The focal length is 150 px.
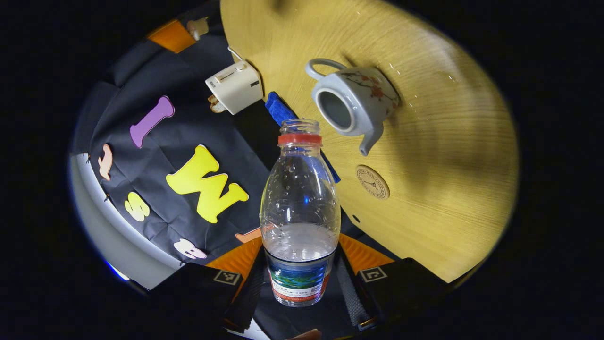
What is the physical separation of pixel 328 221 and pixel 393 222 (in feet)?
1.277

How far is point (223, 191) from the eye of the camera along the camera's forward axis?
1.970 ft

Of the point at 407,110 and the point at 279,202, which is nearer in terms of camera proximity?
the point at 279,202

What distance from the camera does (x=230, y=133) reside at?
552mm

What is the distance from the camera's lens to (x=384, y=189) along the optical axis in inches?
11.66

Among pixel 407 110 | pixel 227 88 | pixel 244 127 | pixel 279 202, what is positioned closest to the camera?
pixel 279 202

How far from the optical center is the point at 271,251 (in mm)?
86

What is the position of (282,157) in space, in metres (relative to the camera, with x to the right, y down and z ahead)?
(-0.012, -0.010, 0.092)

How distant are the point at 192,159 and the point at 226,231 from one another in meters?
0.446

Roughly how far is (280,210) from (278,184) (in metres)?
0.017

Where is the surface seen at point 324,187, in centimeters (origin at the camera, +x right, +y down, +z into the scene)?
(1.4, 1.1, 8.8)

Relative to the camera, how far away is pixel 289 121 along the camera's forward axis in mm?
88

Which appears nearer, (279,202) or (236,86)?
(279,202)

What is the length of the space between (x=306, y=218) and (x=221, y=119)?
2.037 ft

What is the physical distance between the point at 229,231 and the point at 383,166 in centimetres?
76.4

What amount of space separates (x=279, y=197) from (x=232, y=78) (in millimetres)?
447

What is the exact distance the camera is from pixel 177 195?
1.819ft

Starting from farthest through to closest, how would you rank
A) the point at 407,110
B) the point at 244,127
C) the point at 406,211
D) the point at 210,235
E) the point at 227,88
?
1. the point at 210,235
2. the point at 244,127
3. the point at 227,88
4. the point at 406,211
5. the point at 407,110

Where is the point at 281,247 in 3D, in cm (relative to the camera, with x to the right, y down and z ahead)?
(-1.3, 5.4, 8.3)

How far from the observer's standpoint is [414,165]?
174mm

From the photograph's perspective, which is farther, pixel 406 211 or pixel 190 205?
pixel 190 205

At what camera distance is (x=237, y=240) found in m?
0.681

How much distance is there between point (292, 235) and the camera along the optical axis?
0.082 meters
